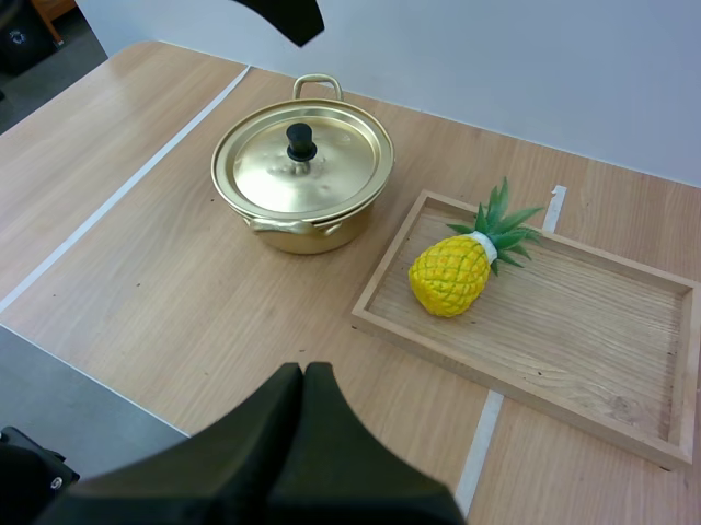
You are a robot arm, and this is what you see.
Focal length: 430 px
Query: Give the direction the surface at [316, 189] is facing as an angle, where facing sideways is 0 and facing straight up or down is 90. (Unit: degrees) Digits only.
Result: 85
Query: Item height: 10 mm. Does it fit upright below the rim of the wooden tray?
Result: Yes.
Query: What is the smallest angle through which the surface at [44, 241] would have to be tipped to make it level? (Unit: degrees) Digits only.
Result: 0
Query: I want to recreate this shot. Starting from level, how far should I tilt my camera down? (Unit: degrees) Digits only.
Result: 56
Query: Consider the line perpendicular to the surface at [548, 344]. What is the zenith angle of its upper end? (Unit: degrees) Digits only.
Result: 0
